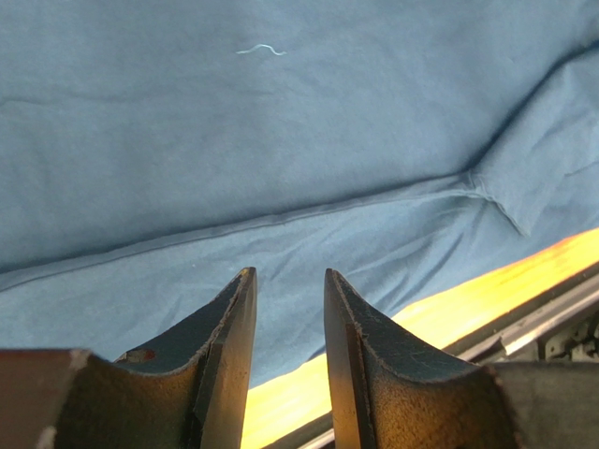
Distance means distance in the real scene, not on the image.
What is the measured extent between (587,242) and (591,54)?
7.70 inches

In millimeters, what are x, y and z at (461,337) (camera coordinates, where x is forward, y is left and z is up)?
(377, -151, -105)

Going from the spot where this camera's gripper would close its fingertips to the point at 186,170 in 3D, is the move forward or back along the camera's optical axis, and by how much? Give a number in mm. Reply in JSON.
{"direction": "forward", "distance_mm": 87}

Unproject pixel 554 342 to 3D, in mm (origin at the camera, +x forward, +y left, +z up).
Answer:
(431, -272, -127)

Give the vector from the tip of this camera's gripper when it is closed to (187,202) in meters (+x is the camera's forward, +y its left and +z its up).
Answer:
(0.091, 0.063, 0.033)

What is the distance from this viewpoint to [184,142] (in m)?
0.232

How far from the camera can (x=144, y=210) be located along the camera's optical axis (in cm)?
23.1

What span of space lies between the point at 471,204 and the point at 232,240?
0.632 feet

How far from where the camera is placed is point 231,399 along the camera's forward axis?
0.292 feet

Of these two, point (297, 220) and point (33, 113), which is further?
point (297, 220)

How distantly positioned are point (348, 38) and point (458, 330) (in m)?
0.269

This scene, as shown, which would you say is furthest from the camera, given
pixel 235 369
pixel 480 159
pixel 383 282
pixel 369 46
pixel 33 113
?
pixel 480 159

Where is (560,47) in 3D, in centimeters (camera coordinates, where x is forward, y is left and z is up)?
(34.5, -22.1, 15.1)

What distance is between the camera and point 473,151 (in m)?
0.325

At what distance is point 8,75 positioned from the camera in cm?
18.9

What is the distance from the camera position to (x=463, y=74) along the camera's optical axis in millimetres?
305

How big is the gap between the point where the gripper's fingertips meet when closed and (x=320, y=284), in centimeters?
13.3

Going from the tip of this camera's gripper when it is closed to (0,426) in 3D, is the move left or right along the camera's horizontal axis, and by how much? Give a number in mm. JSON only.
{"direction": "left", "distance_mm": 18}

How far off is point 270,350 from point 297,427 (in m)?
0.085

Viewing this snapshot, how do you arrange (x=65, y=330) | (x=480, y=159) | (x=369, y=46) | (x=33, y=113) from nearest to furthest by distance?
(x=33, y=113) < (x=65, y=330) < (x=369, y=46) < (x=480, y=159)

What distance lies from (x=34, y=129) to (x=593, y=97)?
420 mm

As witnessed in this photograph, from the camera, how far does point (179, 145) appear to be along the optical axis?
0.231 meters

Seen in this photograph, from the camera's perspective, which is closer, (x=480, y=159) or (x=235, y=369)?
(x=235, y=369)

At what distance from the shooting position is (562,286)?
43.0cm

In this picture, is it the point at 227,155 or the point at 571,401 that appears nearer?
the point at 571,401

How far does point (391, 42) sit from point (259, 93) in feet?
0.333

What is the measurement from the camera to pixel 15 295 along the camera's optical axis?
210 mm
